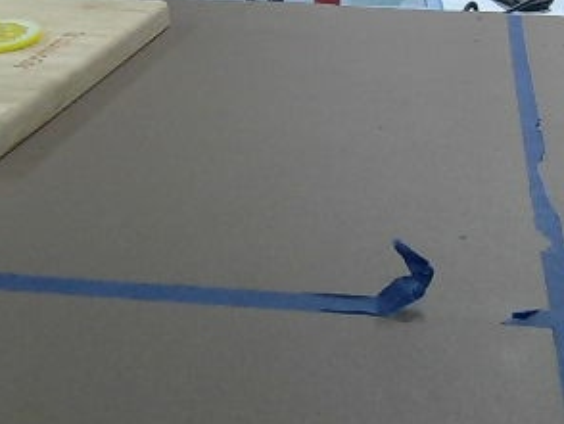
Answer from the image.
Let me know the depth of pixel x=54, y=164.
402 millimetres

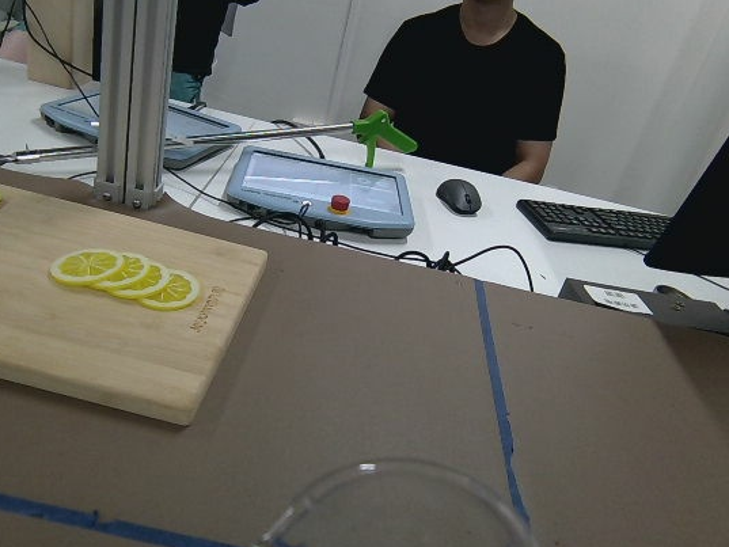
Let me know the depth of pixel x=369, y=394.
513 millimetres

